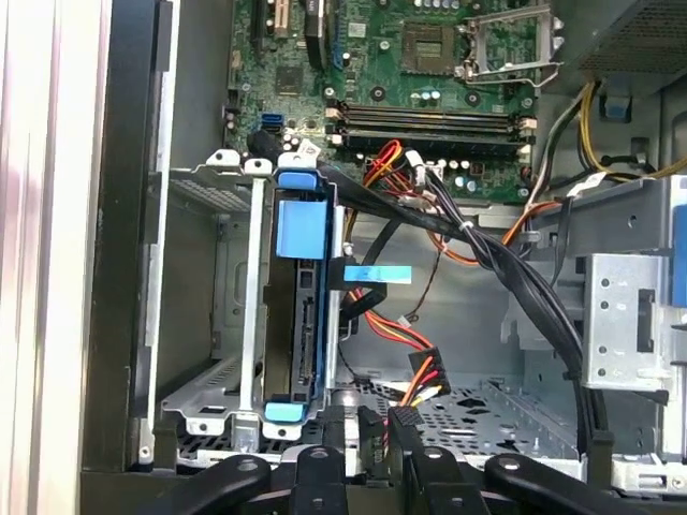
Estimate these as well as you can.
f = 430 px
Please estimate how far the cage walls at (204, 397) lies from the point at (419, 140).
22.2 cm

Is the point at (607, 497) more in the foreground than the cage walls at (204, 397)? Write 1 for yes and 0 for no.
1

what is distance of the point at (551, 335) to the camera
22.3 cm

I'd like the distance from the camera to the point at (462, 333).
35.0 cm

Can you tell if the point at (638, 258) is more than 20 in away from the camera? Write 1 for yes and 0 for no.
0

